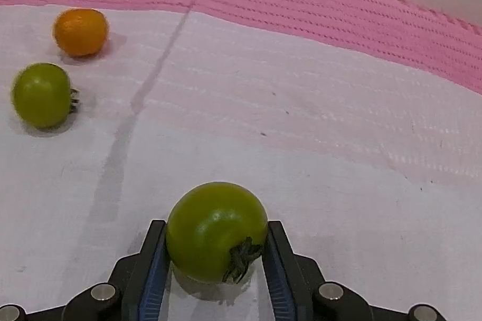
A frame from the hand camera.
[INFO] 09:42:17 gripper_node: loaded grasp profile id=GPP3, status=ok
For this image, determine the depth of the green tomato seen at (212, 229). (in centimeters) 10.1cm
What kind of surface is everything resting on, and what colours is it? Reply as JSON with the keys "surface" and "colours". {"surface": "cloth", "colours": ["white", "pink"]}
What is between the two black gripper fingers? A green tomato
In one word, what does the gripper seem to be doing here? Grasping
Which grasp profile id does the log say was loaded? The log says grasp profile GPP3 was loaded.
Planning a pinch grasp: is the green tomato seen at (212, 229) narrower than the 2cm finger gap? nope
